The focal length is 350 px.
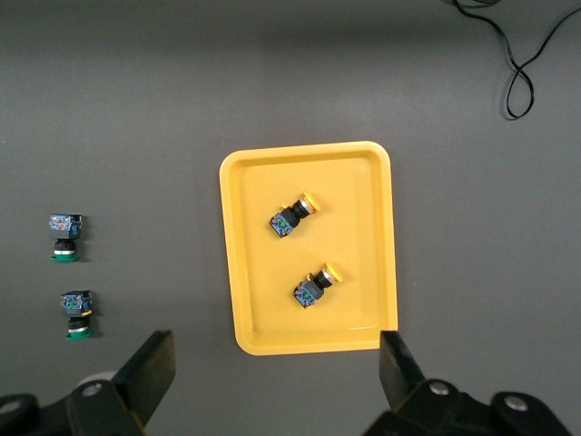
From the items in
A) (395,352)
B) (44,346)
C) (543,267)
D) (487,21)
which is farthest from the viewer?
(44,346)

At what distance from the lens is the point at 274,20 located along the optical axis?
0.551 m

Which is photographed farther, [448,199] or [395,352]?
[448,199]

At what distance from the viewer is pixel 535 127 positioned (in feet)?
1.809

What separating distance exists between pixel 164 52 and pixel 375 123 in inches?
14.09

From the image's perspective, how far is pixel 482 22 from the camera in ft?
1.766

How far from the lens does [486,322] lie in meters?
0.587

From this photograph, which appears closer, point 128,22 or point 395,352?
point 395,352

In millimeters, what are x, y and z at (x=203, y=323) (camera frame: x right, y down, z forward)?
(-155, 181, 609)

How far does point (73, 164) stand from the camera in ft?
1.930

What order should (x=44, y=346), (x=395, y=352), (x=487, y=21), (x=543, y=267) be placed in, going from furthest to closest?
(x=44, y=346) > (x=543, y=267) > (x=487, y=21) > (x=395, y=352)

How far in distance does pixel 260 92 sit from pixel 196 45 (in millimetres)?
126

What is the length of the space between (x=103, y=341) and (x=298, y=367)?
349mm

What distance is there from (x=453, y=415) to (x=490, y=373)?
620 mm

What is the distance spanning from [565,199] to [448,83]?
0.872ft

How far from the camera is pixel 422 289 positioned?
586 mm

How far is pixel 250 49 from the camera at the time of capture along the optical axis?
557mm

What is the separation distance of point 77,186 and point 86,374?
33.7 cm

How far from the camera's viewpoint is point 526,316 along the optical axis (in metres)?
0.584

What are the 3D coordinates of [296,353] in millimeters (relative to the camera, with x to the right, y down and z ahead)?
(6, 233, 607)

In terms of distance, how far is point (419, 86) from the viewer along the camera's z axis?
55.2 cm

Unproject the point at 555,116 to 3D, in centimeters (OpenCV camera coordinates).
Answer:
(41.3, -16.2, 54.8)
